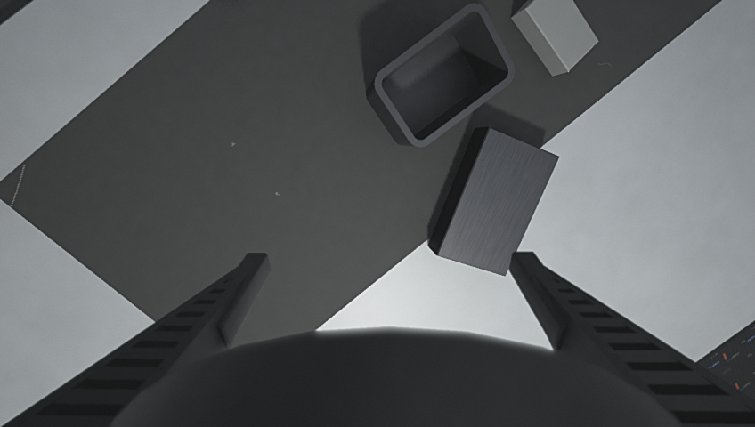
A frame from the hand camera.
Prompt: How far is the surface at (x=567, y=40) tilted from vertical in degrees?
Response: 90

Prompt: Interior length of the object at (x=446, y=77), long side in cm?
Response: 7.2

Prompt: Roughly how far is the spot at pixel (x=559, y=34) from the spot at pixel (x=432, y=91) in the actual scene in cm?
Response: 9.5

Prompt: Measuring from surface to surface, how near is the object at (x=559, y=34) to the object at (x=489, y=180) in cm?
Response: 5.8

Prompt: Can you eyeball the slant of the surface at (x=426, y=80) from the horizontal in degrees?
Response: 0

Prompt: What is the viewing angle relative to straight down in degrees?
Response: 16

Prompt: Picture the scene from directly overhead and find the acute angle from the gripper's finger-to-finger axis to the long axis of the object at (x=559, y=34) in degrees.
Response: 46

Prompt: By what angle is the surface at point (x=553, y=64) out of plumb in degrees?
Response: 0

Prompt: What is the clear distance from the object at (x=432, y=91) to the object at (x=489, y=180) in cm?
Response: 2.0

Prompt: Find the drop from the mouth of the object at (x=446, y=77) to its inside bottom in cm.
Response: 4.0

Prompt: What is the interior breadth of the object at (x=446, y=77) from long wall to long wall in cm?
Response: 4.4

